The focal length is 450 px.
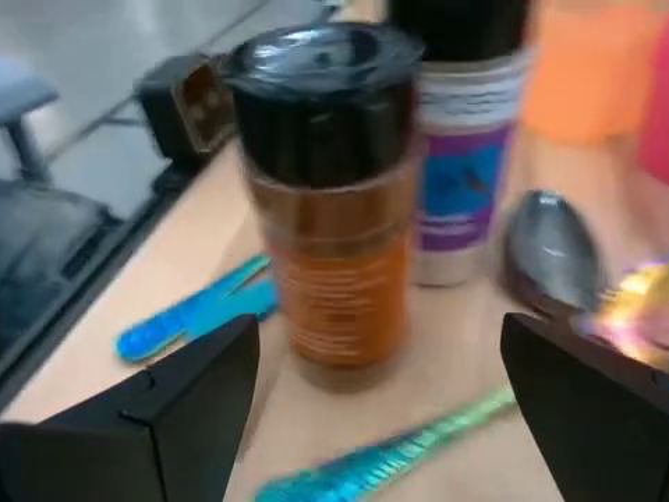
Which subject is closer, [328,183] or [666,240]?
[328,183]

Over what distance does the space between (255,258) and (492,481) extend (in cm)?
12.3

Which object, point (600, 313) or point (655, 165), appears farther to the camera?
point (655, 165)

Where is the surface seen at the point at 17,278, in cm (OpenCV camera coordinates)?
(-35.8, 3.1, 50.3)

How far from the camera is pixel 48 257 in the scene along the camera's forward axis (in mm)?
515

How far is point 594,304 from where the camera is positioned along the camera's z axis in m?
0.157

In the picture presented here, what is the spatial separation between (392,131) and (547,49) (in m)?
0.194

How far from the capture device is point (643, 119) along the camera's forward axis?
216 mm

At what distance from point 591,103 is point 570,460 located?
0.217m

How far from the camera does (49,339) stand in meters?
0.177

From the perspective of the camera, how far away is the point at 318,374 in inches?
6.14

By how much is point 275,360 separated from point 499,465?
3.16 inches

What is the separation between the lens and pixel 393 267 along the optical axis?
0.124 meters

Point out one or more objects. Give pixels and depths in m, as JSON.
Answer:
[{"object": "purple-labelled jar", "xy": [466, 127], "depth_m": 0.135}, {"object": "orange spice jar", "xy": [326, 209], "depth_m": 0.103}]

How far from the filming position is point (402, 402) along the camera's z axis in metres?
0.147

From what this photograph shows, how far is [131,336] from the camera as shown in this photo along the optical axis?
0.170 m

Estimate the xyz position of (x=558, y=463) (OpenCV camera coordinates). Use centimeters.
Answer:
(4.2, 4.0, 8.4)

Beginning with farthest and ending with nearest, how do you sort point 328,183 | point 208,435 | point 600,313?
point 600,313 > point 328,183 > point 208,435
